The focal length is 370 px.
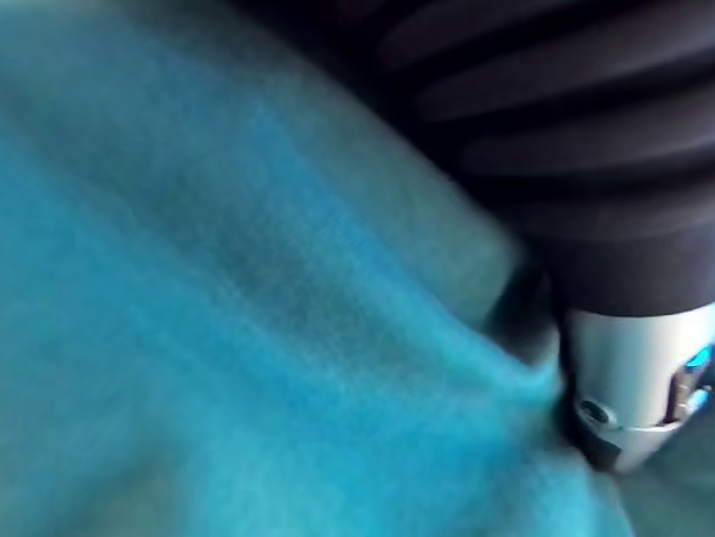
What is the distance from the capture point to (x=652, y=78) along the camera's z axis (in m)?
0.109

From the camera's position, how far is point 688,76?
0.106 metres

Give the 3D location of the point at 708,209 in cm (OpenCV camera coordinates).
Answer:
(11.8, -2.0, 11.9)

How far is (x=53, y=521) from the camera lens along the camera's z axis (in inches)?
4.59

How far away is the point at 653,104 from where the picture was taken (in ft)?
0.365

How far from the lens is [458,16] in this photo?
12.2 cm

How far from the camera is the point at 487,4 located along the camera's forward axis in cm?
11.7

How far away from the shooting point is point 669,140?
113 millimetres

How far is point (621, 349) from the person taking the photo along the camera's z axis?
123 mm

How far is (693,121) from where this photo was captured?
0.109 m

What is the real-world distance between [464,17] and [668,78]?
0.210ft

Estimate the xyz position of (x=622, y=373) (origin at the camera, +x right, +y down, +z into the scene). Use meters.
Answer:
(0.091, 0.036, 0.121)

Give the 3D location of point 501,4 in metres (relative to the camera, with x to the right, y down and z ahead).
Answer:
(0.044, -0.081, 0.116)
